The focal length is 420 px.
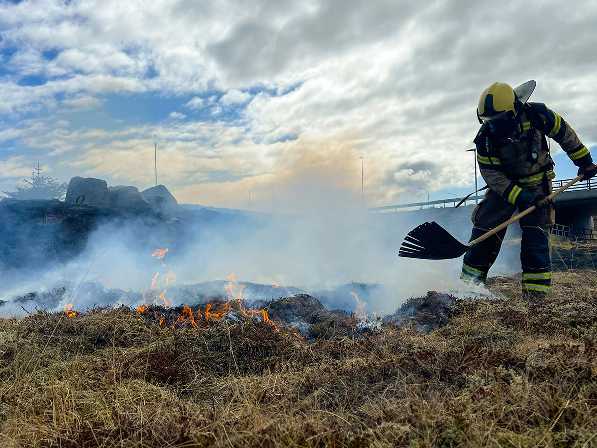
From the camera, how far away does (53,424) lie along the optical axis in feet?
7.83

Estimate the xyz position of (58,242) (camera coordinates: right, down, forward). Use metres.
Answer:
(-8.56, 0.65, 14.90)

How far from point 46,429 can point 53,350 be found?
1647 millimetres

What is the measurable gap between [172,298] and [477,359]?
19.0ft

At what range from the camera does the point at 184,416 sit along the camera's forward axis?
2312 millimetres

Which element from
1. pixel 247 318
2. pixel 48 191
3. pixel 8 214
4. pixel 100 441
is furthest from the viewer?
pixel 48 191

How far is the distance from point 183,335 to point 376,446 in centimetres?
254

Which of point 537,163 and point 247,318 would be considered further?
point 537,163

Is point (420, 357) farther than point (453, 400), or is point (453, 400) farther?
point (420, 357)

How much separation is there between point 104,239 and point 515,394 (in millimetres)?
15917

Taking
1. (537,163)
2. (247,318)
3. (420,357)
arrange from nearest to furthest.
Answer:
(420,357) → (247,318) → (537,163)

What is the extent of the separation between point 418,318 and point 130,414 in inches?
136

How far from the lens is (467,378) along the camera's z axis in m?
2.43

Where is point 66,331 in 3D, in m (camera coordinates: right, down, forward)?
(-2.32, 1.08, 4.19)

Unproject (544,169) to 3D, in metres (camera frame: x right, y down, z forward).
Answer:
(3.26, -0.71, 5.52)

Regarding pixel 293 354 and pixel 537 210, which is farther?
pixel 537 210

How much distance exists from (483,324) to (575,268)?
21.4ft

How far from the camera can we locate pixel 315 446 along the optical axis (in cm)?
187

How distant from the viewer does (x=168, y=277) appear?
11884 millimetres

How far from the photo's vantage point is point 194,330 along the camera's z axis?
3967mm

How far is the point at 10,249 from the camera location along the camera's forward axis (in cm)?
1418

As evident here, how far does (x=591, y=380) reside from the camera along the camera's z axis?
231cm

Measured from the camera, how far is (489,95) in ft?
17.2
